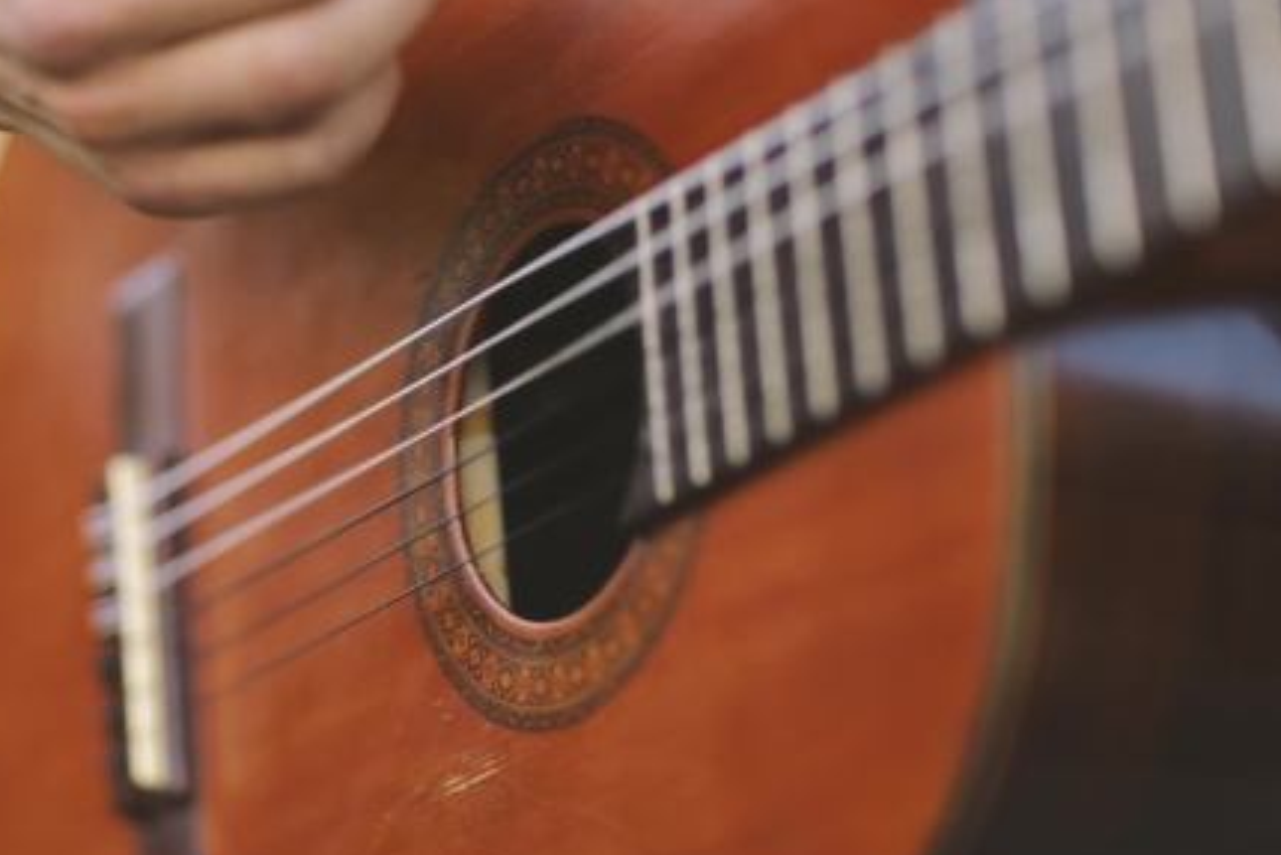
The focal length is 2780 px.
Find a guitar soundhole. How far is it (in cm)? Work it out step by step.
Location: (549, 439)
Edge pixels: (537, 621), (561, 227)
Size in the image = sqrt((561 - 537)^2 + (621 - 227)^2) = 395 px
Actual size ≈ 8.3 cm
Distance = focal length * actual size / size in the image = 2780 * 8.3 / 395 = 58.4 cm
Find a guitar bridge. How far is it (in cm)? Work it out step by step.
Location: (138, 558)
Edge pixels: (144, 266), (144, 820)
Size in the image = 820 - 266 = 554 px
Actual size ≈ 14.1 cm
Distance = focal length * actual size / size in the image = 2780 * 14.1 / 554 = 70.8 cm
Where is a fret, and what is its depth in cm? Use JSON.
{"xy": [1032, 150], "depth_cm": 46.2}
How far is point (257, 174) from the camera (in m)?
0.583
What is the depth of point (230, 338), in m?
0.685
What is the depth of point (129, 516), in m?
0.711
